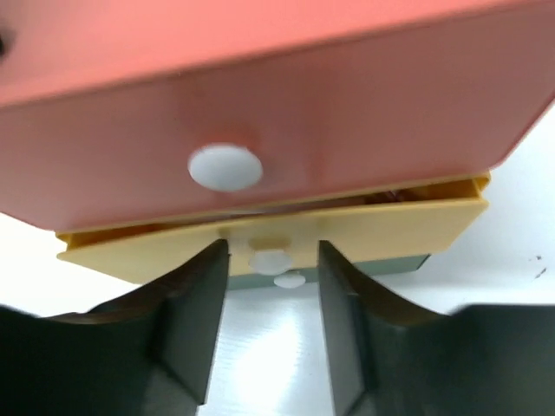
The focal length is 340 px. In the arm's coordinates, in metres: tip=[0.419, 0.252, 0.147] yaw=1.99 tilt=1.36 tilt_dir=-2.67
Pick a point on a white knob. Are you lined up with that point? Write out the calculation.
White knob: at (222, 166)
Spot straight below the gripper: (271, 249)
Error right in the image ≈ -0.002 m
Error up in the image ≈ 0.005 m
Image right, in the arm's axes = (cos(yaw), sin(yaw)) = (cos(1.99), sin(1.99)) = (-0.407, 0.913)
Image up, in the arm's axes = (-sin(yaw), cos(yaw)) = (-0.913, -0.407)
Move = error right · image right + error up · image up = -0.002 · (-0.407, 0.913) + 0.005 · (-0.913, -0.407) = (-0.004, -0.004) m
Goal = tip + move = (0.419, 0.252) + (-0.004, -0.004) = (0.415, 0.248) m
Length of the move = √((-0.004)² + (-0.004)²) = 0.006 m
Lined up (within 0.02 m)? 0.006 < 0.02, so yes
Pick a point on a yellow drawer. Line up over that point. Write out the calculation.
Yellow drawer: at (422, 225)
Spot straight below the gripper: (271, 249)
Error right in the image ≈ 0.066 m
Error up in the image ≈ 0.010 m
Image right, in the arm's axes = (cos(yaw), sin(yaw)) = (cos(1.99), sin(1.99)) = (-0.407, 0.913)
Image up, in the arm's axes = (-sin(yaw), cos(yaw)) = (-0.913, -0.407)
Move = error right · image right + error up · image up = 0.066 · (-0.407, 0.913) + 0.010 · (-0.913, -0.407) = (-0.036, 0.056) m
Goal = tip + move = (0.419, 0.252) + (-0.036, 0.056) = (0.383, 0.308) m
Length of the move = √((-0.036)² + 0.056²) = 0.067 m
Lined up to begin with (within 0.02 m)? 0.067 ≥ 0.02, so no
